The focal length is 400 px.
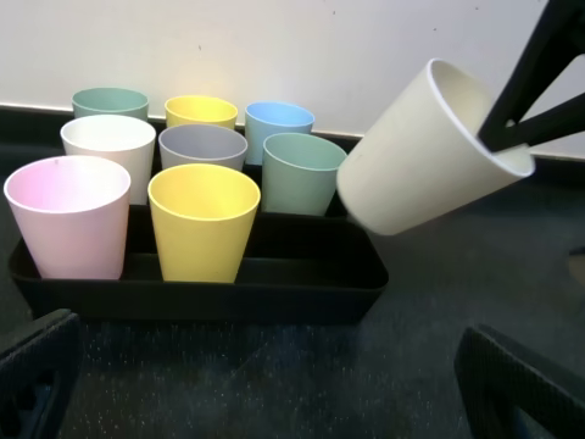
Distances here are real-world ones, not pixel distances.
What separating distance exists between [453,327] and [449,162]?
0.604ft

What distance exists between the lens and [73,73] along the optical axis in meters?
0.430

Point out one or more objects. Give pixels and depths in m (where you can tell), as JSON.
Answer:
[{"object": "white cup", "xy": [422, 154], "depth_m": 0.208}, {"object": "tray", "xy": [232, 299], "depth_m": 0.275}, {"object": "green cup", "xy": [302, 171], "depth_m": 0.338}, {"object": "yellow cup", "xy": [202, 220]}]

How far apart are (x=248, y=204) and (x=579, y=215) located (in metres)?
0.502

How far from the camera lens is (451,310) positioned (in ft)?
1.149

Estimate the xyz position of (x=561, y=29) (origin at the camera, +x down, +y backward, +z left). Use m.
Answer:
(-0.087, -0.196, -0.123)

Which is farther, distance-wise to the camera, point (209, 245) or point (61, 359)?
point (209, 245)

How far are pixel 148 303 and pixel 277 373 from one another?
0.328ft

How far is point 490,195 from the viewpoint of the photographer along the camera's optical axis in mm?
577

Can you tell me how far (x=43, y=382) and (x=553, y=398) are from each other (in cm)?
10.0

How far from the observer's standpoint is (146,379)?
0.238 meters

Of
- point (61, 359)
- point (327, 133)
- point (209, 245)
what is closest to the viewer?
point (61, 359)

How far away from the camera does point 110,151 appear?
293 millimetres

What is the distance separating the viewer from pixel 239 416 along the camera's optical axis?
0.232 metres

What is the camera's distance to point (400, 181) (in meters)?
0.223

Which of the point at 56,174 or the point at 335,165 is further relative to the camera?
the point at 335,165

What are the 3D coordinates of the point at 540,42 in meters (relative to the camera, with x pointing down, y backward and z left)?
(-0.085, -0.202, -0.118)

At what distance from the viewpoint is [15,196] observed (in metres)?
0.232
